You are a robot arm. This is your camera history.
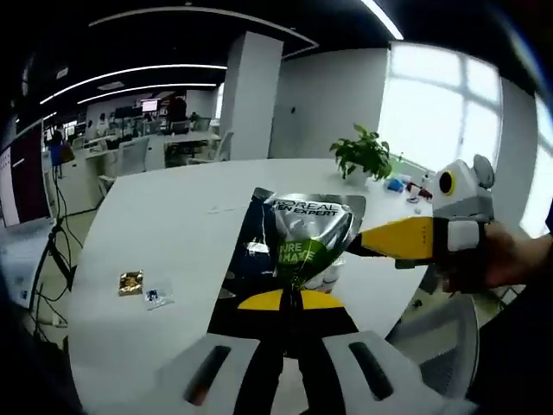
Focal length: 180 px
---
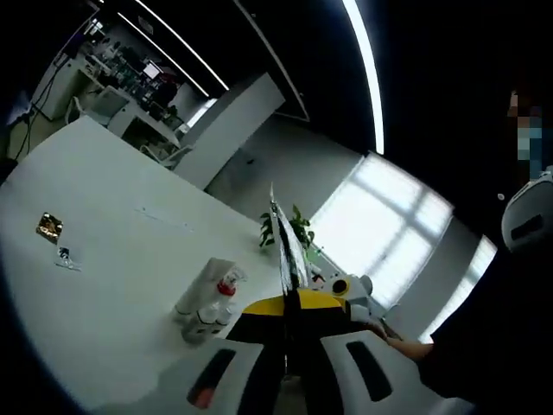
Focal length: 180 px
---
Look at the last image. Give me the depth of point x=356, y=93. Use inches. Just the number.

81.4

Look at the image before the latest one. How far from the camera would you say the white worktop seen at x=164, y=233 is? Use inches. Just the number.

17.2

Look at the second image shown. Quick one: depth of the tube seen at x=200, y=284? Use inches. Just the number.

10.5

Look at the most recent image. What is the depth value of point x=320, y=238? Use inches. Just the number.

103.9

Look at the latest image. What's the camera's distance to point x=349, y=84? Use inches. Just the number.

78.7

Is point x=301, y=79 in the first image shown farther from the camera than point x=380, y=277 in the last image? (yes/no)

Yes.

